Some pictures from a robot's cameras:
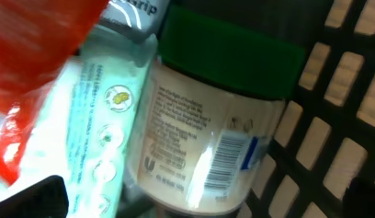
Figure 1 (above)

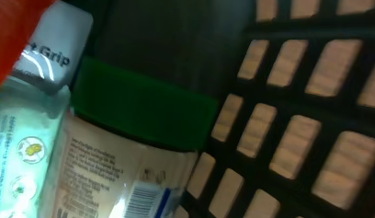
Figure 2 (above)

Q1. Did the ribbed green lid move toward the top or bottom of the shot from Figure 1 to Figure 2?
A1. bottom

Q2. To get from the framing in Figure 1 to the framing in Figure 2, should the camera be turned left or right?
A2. right

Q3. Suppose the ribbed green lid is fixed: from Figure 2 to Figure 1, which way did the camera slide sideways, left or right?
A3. left

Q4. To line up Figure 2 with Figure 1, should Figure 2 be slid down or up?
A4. up

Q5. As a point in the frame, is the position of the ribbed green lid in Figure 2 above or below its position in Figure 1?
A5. below

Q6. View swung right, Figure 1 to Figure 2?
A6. yes

